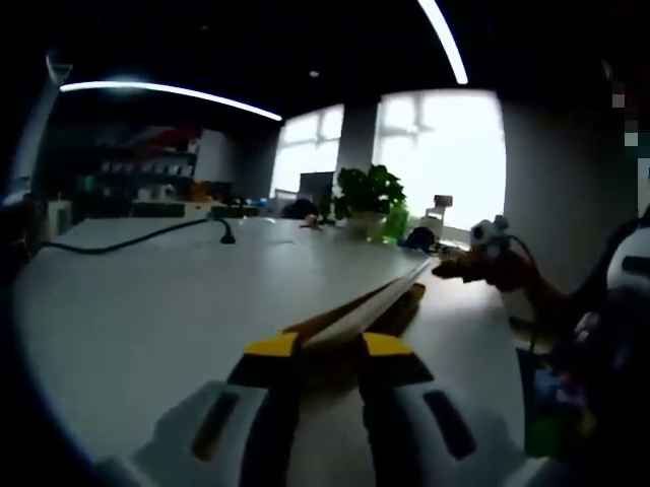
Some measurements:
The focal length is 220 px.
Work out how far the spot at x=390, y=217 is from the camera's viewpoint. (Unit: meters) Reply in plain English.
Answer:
The depth of the spot at x=390, y=217 is 0.914m.
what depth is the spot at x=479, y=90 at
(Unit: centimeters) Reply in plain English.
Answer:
Seen from the camera, the spot at x=479, y=90 lies at a depth of 165.6cm.
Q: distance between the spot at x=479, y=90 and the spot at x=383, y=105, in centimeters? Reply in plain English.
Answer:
The actual distance between the spot at x=479, y=90 and the spot at x=383, y=105 is close to 144.9cm.
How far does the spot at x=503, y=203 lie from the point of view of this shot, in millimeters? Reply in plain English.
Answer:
The spot at x=503, y=203 has a depth from the camera of 1713mm.
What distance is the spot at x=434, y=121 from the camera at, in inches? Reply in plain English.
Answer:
Looking through the camera, the spot at x=434, y=121 is about 84.5in away.
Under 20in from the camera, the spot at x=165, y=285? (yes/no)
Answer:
yes
